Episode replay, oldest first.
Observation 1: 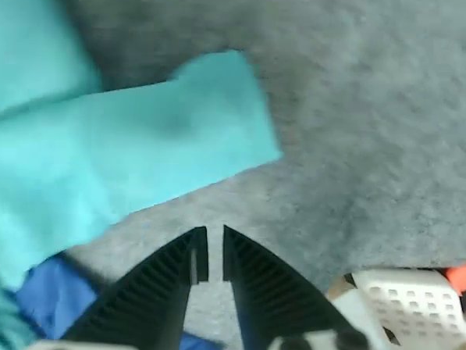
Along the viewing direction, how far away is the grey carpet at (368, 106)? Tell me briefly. That's 7.2 inches.
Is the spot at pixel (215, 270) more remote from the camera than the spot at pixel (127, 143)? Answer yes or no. Yes
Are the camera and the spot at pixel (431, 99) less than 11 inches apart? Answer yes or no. Yes
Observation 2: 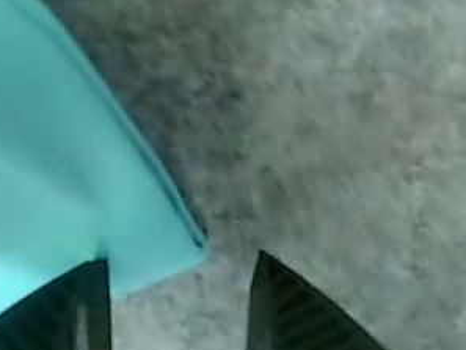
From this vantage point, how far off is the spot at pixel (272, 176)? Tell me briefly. 5.1 inches, roughly.
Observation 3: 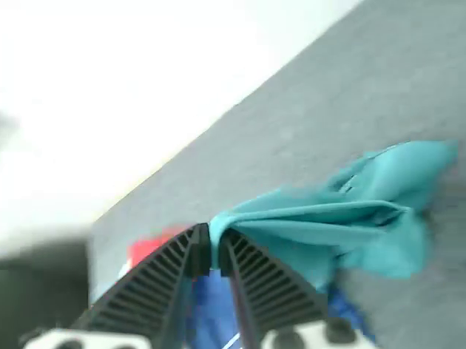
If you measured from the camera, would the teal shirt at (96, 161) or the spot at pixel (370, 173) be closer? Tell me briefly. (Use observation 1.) Going with the teal shirt at (96, 161).
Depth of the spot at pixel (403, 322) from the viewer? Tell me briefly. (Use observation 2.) About 5.7 inches from the camera.
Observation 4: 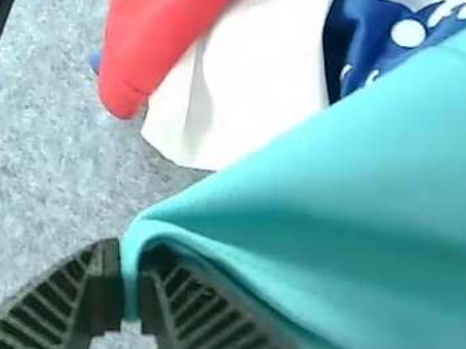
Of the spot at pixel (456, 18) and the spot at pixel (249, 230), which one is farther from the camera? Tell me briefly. The spot at pixel (456, 18) is farther.
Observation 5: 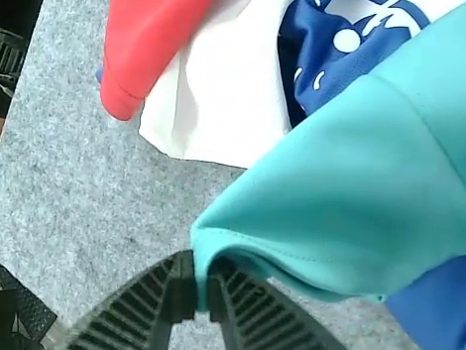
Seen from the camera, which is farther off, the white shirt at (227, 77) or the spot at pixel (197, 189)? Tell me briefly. Farther: the spot at pixel (197, 189)
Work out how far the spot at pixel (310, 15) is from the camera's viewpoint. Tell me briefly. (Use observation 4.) Looks like 8.3 inches.
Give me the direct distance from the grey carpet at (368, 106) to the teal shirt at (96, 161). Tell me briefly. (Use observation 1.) About 5.4 inches, straight-line.
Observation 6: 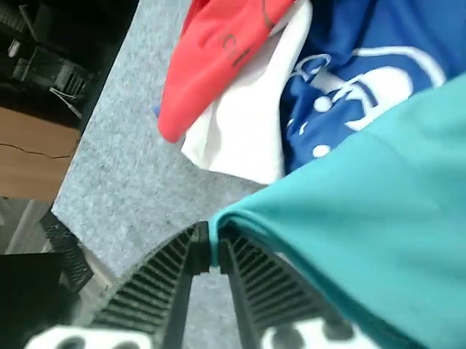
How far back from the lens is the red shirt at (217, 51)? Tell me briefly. Estimated at 9.7 inches.
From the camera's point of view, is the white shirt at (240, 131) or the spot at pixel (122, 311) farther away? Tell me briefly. Farther: the white shirt at (240, 131)
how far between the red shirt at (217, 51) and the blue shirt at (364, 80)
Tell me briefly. Roughly 4.2 inches.
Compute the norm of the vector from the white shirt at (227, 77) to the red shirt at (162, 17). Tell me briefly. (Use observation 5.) It's about 1.6 inches.
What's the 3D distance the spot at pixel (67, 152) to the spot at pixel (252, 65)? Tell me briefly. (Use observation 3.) Roughly 12.7 inches.
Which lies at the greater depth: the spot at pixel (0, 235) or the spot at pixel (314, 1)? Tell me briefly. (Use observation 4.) That would be the spot at pixel (0, 235).
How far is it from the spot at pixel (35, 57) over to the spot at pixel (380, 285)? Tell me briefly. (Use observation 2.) They're about 3.0 inches apart.
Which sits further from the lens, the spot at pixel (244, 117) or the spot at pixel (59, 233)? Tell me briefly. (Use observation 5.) Farther: the spot at pixel (59, 233)
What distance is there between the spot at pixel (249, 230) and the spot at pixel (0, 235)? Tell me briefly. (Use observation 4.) ~10.0 inches
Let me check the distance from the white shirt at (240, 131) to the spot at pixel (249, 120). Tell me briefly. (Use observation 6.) Around 0.5 inches.
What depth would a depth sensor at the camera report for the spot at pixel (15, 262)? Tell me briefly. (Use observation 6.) Estimated at 46.2 inches.
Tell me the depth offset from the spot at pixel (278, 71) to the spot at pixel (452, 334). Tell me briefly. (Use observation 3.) Close to -9.5 inches.
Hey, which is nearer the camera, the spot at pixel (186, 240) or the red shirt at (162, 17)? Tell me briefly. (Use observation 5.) The red shirt at (162, 17) is the nearer one.
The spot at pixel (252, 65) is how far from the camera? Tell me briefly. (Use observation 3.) Around 19.6 inches.
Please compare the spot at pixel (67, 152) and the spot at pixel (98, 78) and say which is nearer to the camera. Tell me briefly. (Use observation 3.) The spot at pixel (98, 78).
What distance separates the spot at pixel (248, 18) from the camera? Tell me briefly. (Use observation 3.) Estimated at 17.6 inches.
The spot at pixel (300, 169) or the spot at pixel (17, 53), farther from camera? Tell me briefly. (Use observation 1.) That's the spot at pixel (300, 169).
